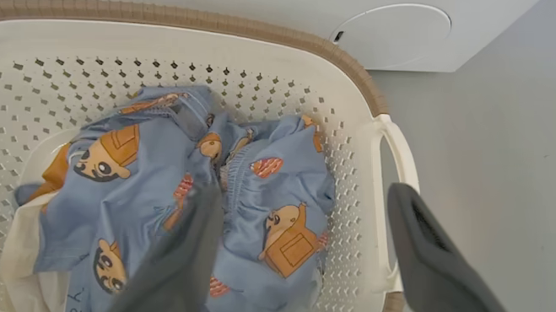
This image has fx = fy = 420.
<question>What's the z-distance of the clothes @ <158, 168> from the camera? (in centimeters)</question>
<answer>26.6 cm</answer>
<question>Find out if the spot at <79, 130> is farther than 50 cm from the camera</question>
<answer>no</answer>
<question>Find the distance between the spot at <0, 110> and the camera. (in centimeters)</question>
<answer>28.6 cm</answer>
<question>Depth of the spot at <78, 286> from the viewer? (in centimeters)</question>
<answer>28.0 cm</answer>
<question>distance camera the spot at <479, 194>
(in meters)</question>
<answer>0.410 m</answer>
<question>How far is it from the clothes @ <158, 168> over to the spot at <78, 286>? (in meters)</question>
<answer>0.092 m</answer>
